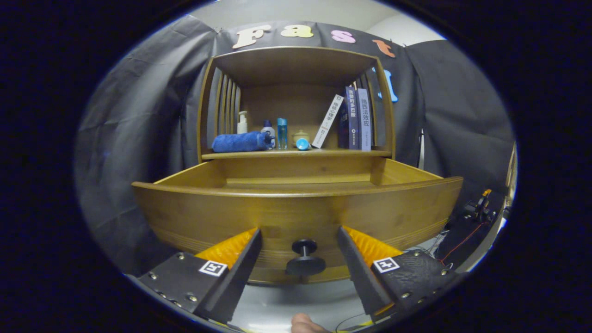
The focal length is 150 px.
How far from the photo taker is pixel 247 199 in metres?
0.129

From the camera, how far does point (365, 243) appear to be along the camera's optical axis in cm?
10.4

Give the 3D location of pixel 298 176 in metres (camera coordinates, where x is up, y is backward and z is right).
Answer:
(-0.015, -0.472, -0.003)

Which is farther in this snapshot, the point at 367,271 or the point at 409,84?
the point at 409,84

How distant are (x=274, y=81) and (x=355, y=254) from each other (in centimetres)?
74.3

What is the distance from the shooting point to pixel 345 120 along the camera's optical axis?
1.660 ft

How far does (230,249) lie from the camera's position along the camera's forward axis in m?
0.095

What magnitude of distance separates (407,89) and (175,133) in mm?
1507

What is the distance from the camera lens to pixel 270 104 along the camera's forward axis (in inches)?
25.53

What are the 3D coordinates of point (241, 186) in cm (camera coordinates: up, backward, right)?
(-5.0, -45.2, -18.2)

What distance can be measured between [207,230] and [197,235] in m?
0.024

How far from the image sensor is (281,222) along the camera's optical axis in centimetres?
13.6

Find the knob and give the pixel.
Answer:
(305,259)

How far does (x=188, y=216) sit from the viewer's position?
13.4cm

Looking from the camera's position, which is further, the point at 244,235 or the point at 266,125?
the point at 266,125

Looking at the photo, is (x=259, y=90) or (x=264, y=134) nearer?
(x=264, y=134)

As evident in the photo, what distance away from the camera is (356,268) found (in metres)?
0.079

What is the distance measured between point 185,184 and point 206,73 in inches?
14.73
